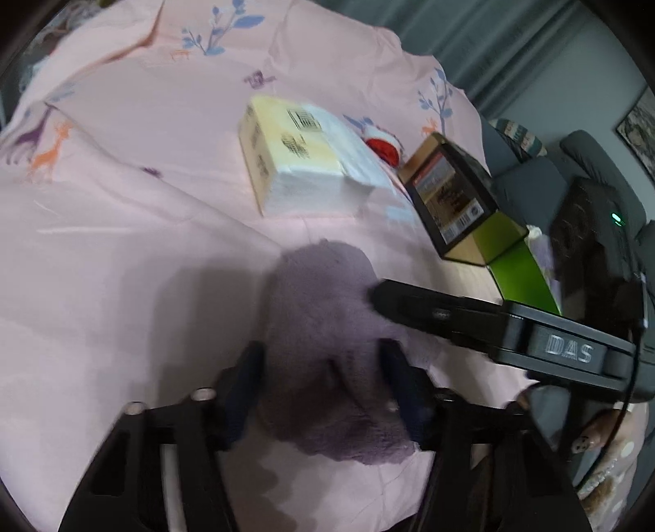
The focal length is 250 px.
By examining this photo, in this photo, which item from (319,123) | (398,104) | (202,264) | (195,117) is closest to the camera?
(202,264)

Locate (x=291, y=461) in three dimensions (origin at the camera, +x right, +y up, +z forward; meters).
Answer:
(-0.017, -0.092, 0.103)

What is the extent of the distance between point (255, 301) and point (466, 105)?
856mm

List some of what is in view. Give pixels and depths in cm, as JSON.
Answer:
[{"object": "yellow tissue pack", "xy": [303, 160], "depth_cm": 15.2}, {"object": "pink printed sheet", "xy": [123, 246], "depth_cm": 11.4}, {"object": "mauve knitted cloth", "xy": [324, 348], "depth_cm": 11.3}]

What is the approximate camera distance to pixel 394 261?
21.8 centimetres

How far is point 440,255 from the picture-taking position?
0.259 m

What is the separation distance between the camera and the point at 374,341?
11.5cm

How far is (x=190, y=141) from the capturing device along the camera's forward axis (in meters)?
0.182

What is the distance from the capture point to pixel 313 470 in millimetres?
105

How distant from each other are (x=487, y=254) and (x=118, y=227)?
1.242ft

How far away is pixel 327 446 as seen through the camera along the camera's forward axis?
101 millimetres

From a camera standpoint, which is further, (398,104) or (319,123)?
(398,104)

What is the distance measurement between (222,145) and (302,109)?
0.080 metres

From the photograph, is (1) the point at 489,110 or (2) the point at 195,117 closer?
(2) the point at 195,117

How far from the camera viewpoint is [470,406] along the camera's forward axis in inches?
2.64

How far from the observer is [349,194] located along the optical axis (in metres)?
0.191

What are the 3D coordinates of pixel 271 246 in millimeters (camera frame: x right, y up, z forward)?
(-35, 22, 163)

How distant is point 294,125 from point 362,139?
178 mm
